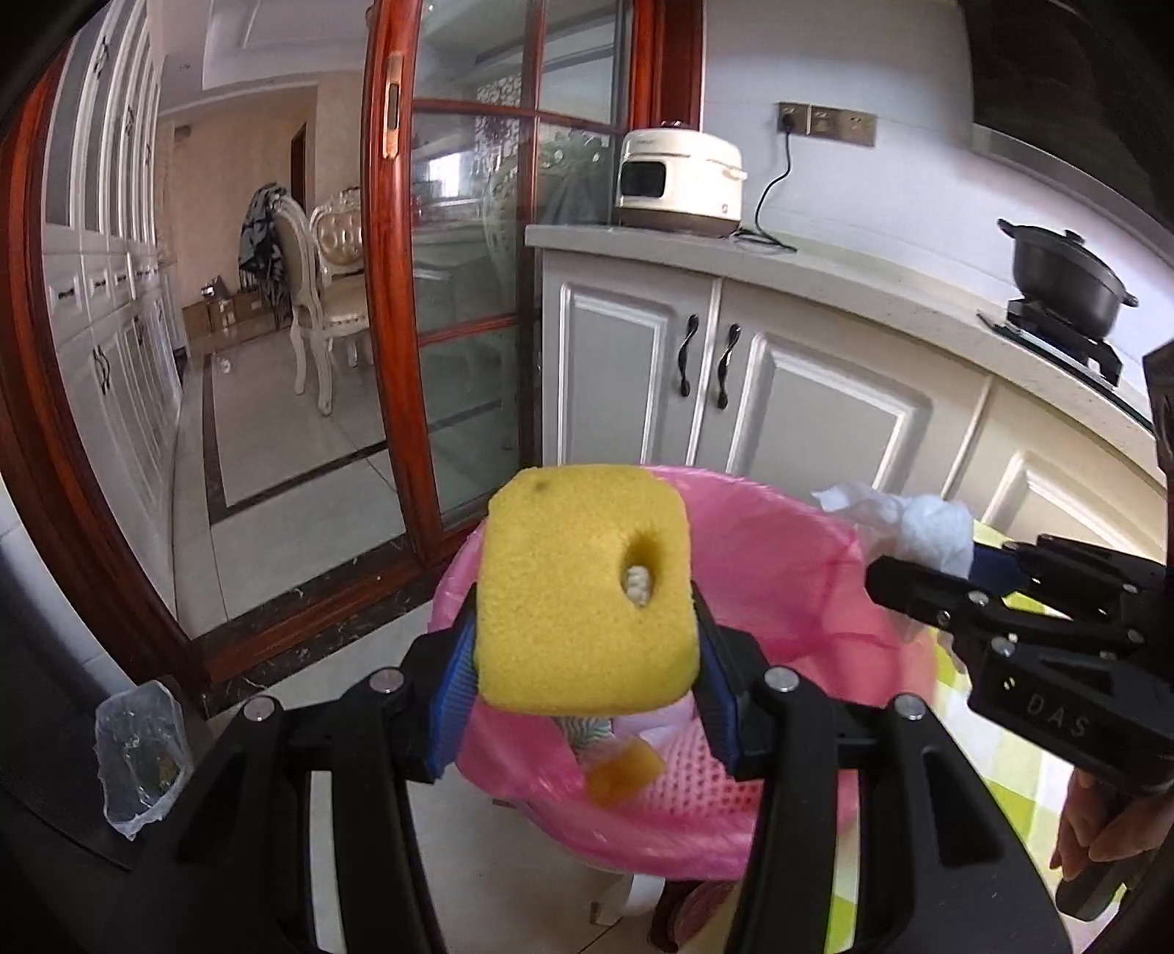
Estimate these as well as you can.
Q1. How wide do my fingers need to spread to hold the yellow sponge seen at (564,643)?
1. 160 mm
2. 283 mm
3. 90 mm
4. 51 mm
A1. 4

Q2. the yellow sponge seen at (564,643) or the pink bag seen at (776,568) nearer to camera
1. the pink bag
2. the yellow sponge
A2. 2

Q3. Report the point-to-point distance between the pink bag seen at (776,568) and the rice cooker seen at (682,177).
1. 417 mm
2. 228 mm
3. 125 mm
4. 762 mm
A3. 4

